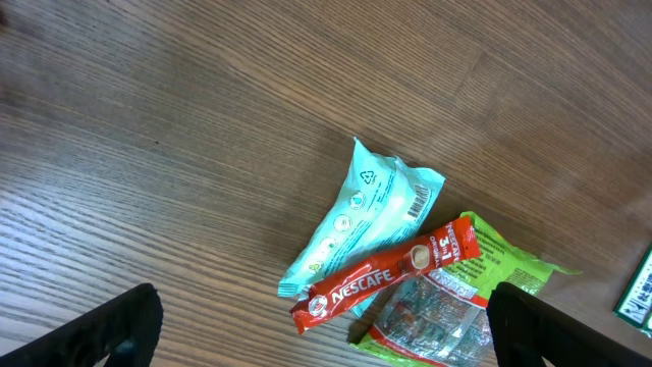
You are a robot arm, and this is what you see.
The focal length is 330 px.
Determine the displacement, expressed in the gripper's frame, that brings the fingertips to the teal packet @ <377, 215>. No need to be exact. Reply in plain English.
Using the gripper's own axes, the move from the fingertips to the teal packet @ <377, 215> is 36 millimetres to the right, 48 millimetres down and 126 millimetres forward.
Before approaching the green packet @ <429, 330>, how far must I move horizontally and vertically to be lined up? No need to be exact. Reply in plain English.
About 91 millimetres to the right and 170 millimetres down.
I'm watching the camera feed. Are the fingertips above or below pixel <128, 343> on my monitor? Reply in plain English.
The fingertips appear above pixel <128, 343> in the photo.
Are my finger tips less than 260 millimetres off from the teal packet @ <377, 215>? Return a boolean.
True
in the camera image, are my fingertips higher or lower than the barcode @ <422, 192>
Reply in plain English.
The fingertips are lower in the camera image.
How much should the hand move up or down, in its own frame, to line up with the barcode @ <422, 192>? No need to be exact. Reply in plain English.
In the tool frame, the vertical correction needed to align with the barcode @ <422, 192> is 39 millimetres down.
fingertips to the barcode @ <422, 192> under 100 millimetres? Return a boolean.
False
